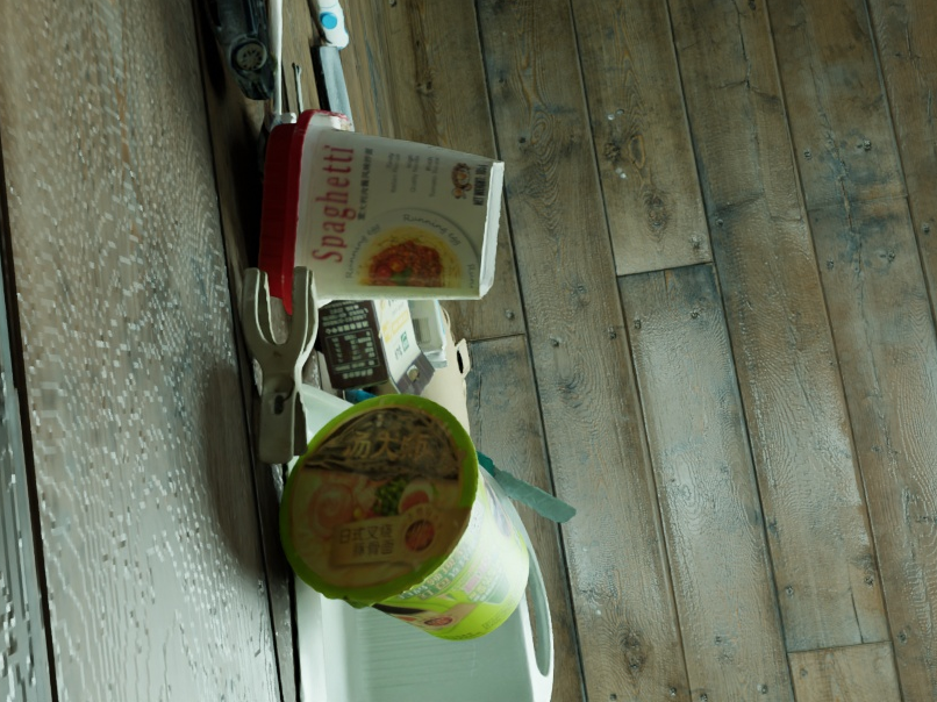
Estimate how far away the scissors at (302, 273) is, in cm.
78.1
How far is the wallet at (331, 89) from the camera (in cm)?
106.9
